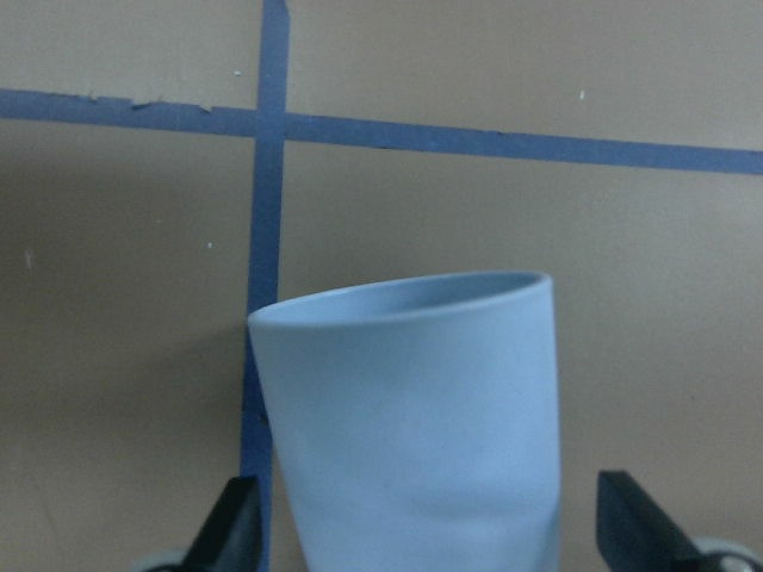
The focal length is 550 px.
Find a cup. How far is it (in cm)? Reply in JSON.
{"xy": [411, 418], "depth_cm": 15.5}
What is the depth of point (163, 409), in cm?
17.9
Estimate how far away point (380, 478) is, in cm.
15.6
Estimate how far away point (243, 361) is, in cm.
18.4
